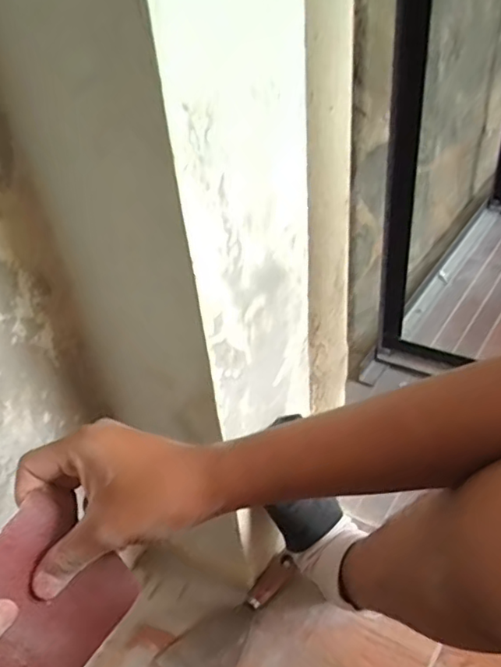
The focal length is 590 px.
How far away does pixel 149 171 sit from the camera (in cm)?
38.1

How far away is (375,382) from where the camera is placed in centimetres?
99.7

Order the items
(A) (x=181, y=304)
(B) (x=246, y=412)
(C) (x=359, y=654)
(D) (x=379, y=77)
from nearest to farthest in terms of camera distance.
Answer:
(A) (x=181, y=304) < (B) (x=246, y=412) < (C) (x=359, y=654) < (D) (x=379, y=77)

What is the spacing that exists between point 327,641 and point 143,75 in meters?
0.584

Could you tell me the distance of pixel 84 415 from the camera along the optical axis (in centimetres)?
56.7

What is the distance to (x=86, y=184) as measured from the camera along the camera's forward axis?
420 mm

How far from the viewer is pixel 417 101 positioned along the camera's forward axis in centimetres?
80.1

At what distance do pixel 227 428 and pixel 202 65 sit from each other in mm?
281

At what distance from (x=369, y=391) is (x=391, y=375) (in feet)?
0.171

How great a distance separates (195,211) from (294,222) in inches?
5.70

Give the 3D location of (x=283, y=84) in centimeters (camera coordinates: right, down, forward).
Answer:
(2.4, -17.7, 44.7)

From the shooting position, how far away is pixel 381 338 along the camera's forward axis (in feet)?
3.382

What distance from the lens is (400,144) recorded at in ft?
2.763

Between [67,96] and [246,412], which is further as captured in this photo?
[246,412]

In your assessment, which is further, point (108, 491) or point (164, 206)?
point (164, 206)

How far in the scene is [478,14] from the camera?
1.153 m

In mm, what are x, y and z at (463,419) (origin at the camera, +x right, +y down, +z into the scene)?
(112, 46, 301)

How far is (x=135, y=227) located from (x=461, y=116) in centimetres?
105.6

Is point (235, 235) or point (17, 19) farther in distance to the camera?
point (235, 235)

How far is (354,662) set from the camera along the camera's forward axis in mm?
606

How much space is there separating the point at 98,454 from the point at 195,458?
2.21 inches

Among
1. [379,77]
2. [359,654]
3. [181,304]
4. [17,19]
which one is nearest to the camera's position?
[17,19]

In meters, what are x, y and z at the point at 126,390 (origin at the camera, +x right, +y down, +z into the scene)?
(-0.115, 0.055, 0.546)
